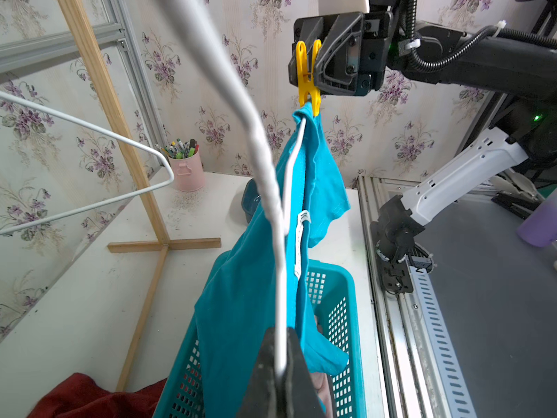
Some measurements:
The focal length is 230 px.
Compare the depth of the spot at (358, 197) and the spot at (485, 344). Which is farther?
the spot at (358, 197)
The spot at (414, 325) further away than the spot at (370, 192)?
no
Camera-to-spot at (360, 318) range? Report lengths in centimeters.
I'd say 49.1 centimetres.
How far is the spot at (360, 318) located from the spot at (370, 192)? Report lengths in centimeters.
Straight line: 41.5 centimetres.
What is the distance between the camera and the spot at (369, 390)? Report lengths in centimeters.
The spot at (369, 390) sits about 40.6 centimetres away.
Estimate the camera's range to the spot at (443, 286). Report lengths in centimeters.
The depth is 53.8 centimetres.
How far from the spot at (414, 325) is the spot at (443, 286)? Report lengths in centimeters.
approx 13.2 centimetres
